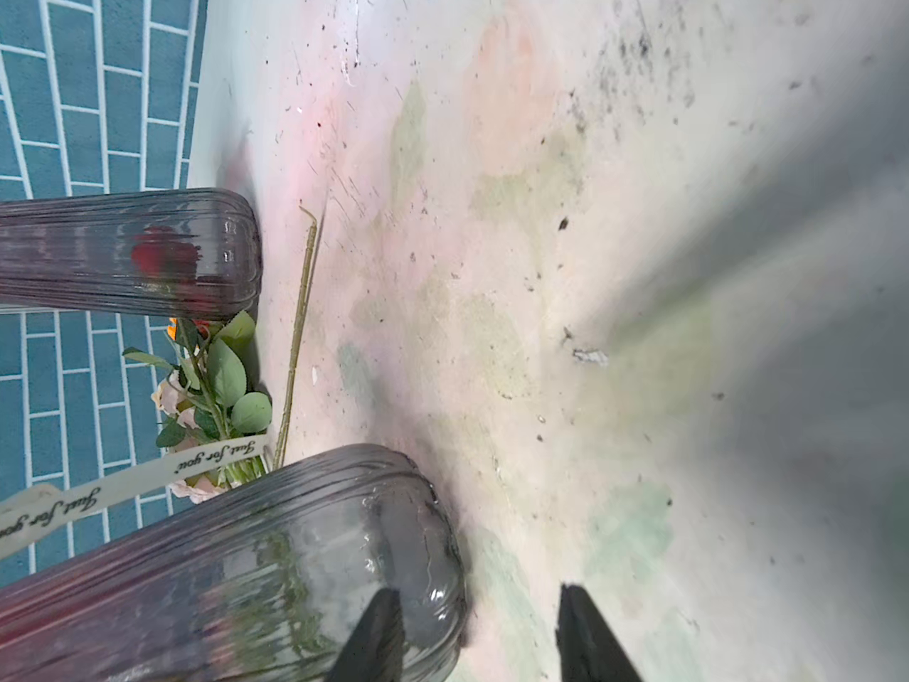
The leaf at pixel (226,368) should sit in the middle of the final image. Trimming is not allowed, only adding canvas: which side, left or right? left
Hit the vase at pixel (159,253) from its left side, as seen in the image: would it move toward the picture's middle? yes
Relative to the gripper, which way, left or right in the camera view, is the vase's sideways misalignment? left
